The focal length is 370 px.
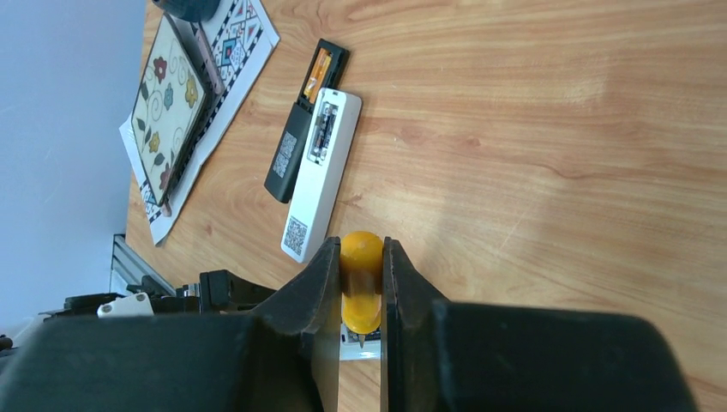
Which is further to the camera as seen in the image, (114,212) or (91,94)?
(114,212)

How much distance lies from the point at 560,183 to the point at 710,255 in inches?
2.72

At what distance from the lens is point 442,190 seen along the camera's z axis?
25.1cm

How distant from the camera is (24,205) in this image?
64.5cm

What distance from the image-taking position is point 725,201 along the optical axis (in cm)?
15.8

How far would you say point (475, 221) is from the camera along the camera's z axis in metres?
0.235

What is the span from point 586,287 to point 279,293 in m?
0.174

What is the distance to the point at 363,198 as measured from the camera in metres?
0.300

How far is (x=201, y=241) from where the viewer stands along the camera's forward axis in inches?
19.55

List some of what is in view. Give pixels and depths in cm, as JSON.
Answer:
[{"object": "flower-patterned rectangular mat", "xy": [167, 112], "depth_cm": 55.2}, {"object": "slim black remote", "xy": [296, 137], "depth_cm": 33.7}, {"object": "screwdriver", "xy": [360, 257], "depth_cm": 12.4}]

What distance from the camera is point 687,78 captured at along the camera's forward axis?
167mm

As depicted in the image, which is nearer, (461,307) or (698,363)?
(461,307)

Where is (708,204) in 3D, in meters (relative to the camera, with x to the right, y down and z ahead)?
(0.154, 0.000, 0.161)

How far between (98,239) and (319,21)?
2.216ft

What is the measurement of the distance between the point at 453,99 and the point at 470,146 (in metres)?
0.034

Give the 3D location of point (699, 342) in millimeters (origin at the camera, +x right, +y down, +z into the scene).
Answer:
(151, 62, 163)

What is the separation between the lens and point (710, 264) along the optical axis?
0.527 ft

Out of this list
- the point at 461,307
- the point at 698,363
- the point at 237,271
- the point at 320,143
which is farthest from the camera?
the point at 237,271
